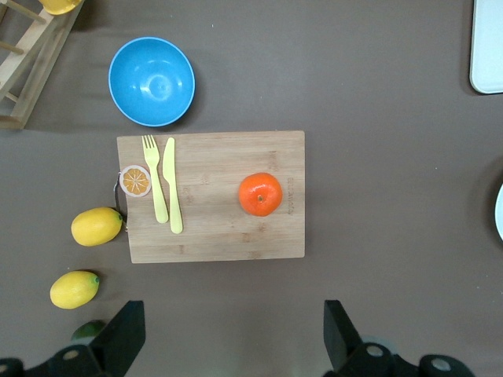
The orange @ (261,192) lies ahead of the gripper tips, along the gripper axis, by 13.2 inches.
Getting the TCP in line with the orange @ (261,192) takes 0.8 inches to the right and 1.2 inches up.
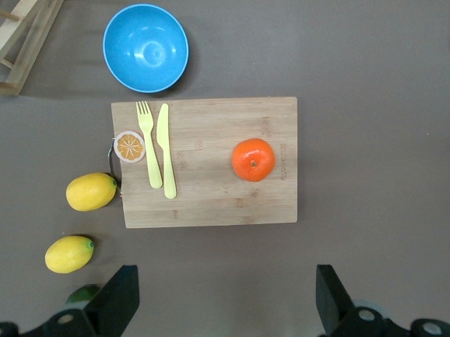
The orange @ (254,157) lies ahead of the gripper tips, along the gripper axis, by 13.2 inches.
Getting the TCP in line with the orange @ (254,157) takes 0.8 inches to the right and 1.3 inches up.
